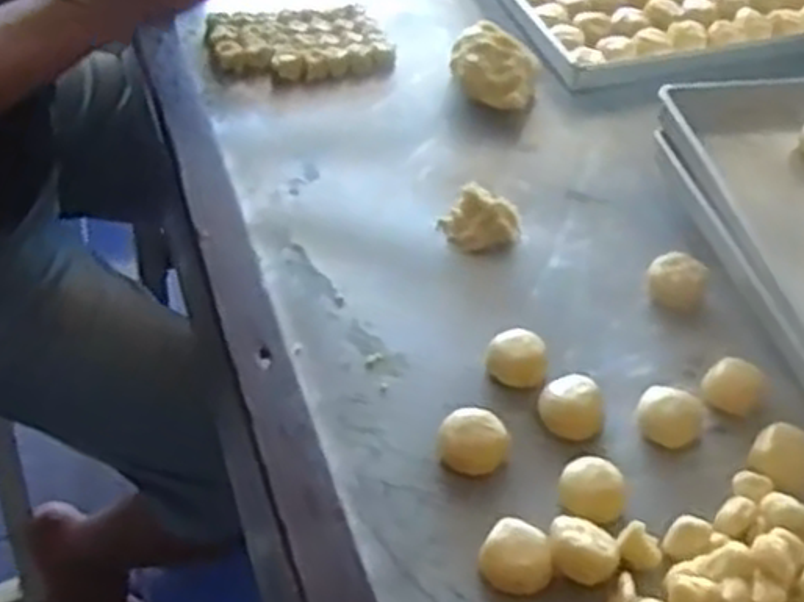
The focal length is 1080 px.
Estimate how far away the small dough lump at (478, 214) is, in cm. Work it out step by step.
Edge pixels: (454, 200), (515, 243)
True size ≈ 5.5 cm
Apparent size = √((515 - 454)² + (243 - 200)²) = 75 px
Distance from the camera = focal length × true size / apparent size = 1080 × 5.5 / 75 = 79.2 cm
